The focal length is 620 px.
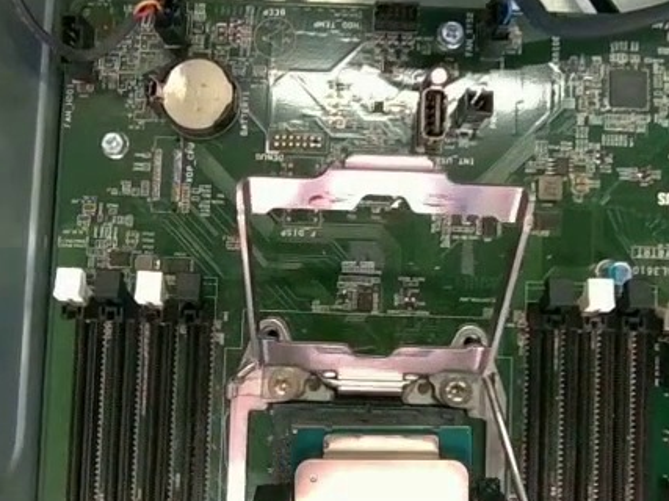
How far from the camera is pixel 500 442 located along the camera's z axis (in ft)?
0.56

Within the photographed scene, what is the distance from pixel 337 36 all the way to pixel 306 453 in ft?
0.38

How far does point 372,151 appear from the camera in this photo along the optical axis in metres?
0.18

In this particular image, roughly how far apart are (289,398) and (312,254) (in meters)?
0.04

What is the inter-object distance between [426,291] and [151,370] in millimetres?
79

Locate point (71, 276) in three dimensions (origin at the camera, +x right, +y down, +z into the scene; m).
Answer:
(-0.066, 0.007, 0.157)

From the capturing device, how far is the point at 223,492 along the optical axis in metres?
0.17

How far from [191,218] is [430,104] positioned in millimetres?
73

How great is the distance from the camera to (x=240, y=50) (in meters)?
0.18

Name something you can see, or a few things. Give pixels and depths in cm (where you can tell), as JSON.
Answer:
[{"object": "green motherboard", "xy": [365, 248], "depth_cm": 17.5}, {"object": "shiny metal cpu cover", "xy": [387, 193]}, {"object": "socket", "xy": [372, 425], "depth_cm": 15.9}]

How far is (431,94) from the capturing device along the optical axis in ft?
0.55

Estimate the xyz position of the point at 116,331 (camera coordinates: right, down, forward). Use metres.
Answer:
(-0.059, 0.022, 0.170)

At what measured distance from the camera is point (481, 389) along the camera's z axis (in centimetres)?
16.9

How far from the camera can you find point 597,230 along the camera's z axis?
17.5 centimetres

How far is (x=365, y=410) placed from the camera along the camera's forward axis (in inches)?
6.40
